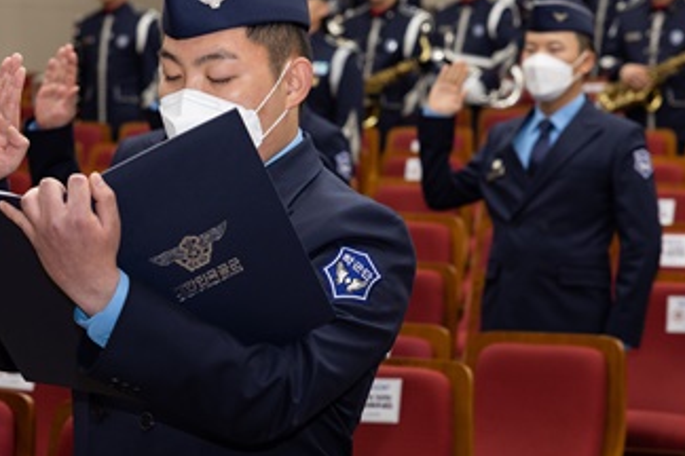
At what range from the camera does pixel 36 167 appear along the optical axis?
385 centimetres

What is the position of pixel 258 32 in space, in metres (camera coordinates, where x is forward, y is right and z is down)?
(2.35, -0.10, -0.23)

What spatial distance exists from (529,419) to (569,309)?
28.4 inches

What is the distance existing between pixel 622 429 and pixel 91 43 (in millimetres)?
7953

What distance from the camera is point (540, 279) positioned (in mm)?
5409

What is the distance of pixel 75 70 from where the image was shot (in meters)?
3.68

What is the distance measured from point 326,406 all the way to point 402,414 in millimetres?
2044

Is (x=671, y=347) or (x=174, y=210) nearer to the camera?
(x=174, y=210)

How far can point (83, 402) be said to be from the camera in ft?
7.86

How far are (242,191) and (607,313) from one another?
3455 mm

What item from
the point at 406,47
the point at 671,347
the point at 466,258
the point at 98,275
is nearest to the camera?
the point at 98,275

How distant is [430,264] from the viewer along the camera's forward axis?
6.06 meters

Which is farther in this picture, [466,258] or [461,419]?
[466,258]

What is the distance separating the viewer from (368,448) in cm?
429

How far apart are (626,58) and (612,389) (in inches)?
299

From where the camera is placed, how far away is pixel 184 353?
2064mm

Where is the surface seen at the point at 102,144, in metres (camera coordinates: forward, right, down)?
(9.45, -1.16, -0.41)

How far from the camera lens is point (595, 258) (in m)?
5.38

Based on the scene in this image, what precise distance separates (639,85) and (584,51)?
5604mm

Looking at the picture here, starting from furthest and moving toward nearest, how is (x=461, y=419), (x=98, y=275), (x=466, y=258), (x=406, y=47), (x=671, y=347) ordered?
(x=406, y=47) > (x=466, y=258) > (x=671, y=347) > (x=461, y=419) > (x=98, y=275)

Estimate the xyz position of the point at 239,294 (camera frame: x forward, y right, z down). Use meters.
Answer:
(2.11, -0.11, 0.07)

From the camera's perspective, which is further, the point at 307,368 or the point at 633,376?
the point at 633,376

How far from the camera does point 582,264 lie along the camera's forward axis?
5.37 metres
